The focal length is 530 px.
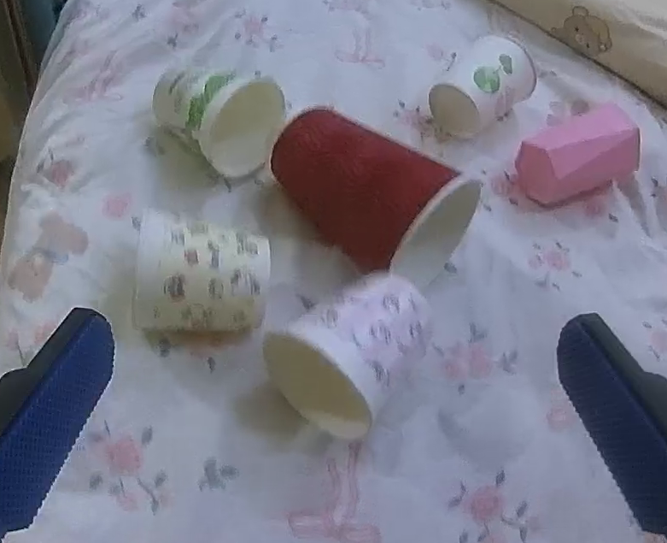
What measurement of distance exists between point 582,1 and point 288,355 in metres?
0.467

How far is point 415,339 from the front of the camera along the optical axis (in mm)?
267

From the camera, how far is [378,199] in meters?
0.288

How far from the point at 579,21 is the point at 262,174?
37.2 centimetres

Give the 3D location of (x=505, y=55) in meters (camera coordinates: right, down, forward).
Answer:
(0.144, -0.174, 0.391)

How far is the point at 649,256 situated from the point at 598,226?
5.1 cm

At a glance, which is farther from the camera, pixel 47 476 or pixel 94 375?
pixel 94 375

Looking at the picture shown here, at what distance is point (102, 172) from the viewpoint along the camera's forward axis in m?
0.341

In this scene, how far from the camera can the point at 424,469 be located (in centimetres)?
27.8

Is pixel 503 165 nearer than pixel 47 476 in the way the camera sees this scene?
No

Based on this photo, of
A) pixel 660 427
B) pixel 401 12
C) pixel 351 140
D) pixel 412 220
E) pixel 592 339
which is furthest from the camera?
pixel 401 12

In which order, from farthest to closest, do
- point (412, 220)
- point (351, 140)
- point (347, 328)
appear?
point (351, 140) → point (412, 220) → point (347, 328)

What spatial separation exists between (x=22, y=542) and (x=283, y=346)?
0.176 meters

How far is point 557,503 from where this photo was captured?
26.8 cm

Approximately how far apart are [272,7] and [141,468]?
0.432m

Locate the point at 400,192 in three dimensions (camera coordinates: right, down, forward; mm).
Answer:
(37, -42, 282)

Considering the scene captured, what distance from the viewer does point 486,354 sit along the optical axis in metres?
0.317

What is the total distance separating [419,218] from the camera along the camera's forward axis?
0.273 metres

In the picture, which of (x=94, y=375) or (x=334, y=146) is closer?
(x=94, y=375)

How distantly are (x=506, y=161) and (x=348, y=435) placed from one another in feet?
0.864

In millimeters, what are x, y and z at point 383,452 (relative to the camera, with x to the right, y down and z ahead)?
(27, 102, 281)

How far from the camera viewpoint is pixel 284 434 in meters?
0.277

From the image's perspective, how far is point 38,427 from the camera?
0.082 m
